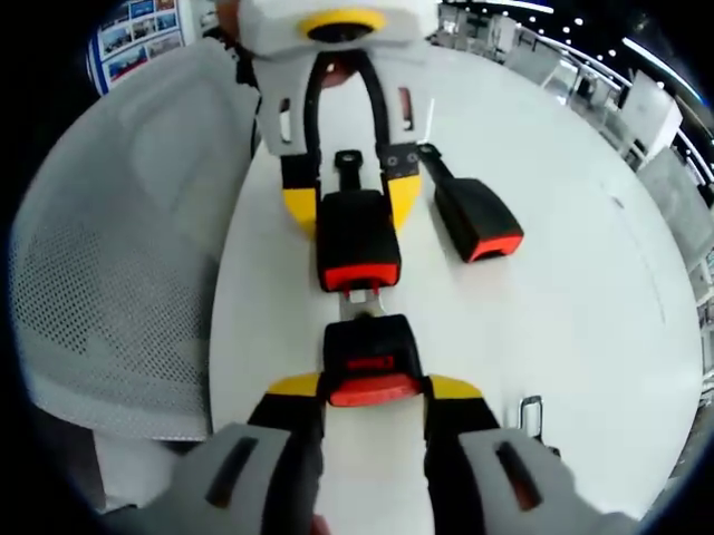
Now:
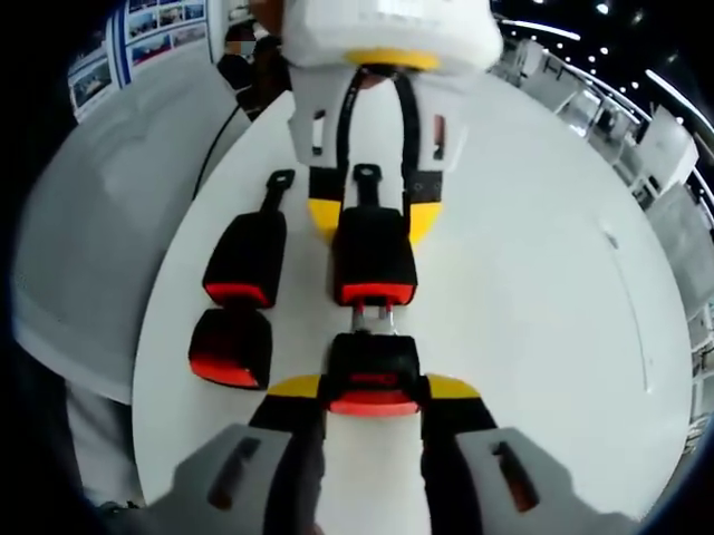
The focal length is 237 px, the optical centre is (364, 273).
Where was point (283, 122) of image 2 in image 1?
hidden
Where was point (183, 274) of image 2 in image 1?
[261, 263]
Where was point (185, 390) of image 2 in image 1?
hidden
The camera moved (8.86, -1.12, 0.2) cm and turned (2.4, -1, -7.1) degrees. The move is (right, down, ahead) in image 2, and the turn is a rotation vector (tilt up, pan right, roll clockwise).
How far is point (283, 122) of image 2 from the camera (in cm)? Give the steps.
Same point in image 1: hidden, so can't triangulate
Depth ≈ 31.2 cm
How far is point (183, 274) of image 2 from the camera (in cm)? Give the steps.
Same point in image 1: (261, 263)
Lens distortion: too large to triangulate
Depth ≈ 16.6 cm
